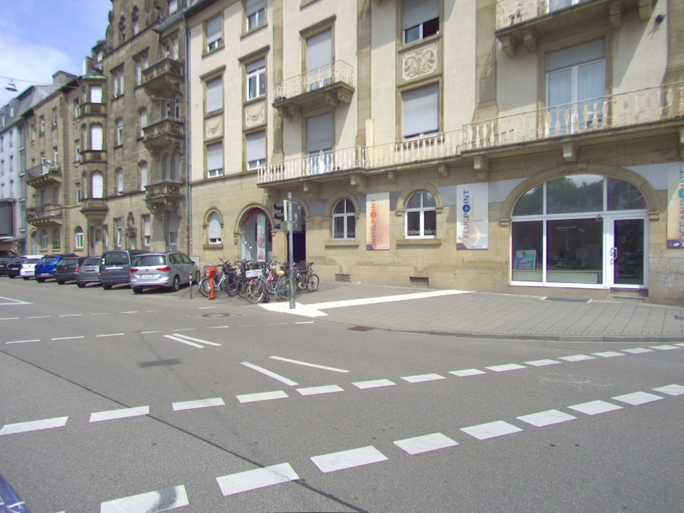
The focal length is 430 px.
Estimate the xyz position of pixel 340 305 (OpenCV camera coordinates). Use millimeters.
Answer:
(-48, 1414, 12572)

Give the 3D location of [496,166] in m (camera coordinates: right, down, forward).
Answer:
(5.10, -2.89, 14.45)

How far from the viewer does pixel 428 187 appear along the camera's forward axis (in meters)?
15.9

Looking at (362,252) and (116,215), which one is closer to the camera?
(362,252)

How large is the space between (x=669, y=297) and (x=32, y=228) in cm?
5111

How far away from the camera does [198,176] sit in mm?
24904

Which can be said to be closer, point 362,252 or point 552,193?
point 552,193

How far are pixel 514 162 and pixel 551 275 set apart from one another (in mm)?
3711

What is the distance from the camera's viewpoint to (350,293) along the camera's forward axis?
50.6 ft

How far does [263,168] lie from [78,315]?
1113cm

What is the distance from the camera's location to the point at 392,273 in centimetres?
1691

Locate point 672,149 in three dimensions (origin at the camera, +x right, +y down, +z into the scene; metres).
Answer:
(8.72, -2.75, 11.74)

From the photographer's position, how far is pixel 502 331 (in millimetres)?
8681

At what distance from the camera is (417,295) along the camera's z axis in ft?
47.5

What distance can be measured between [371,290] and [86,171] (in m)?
27.5

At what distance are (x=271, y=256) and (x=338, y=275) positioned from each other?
520cm

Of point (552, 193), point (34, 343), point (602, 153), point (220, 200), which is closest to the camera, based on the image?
point (34, 343)

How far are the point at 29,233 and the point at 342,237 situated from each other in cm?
4059

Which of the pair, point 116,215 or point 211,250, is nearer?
point 211,250

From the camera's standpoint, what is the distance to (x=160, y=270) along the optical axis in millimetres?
16561

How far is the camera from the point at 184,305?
13.5 meters

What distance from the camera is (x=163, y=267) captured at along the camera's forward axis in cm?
1662

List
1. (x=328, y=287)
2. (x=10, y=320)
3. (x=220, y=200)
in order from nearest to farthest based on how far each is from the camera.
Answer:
(x=10, y=320)
(x=328, y=287)
(x=220, y=200)
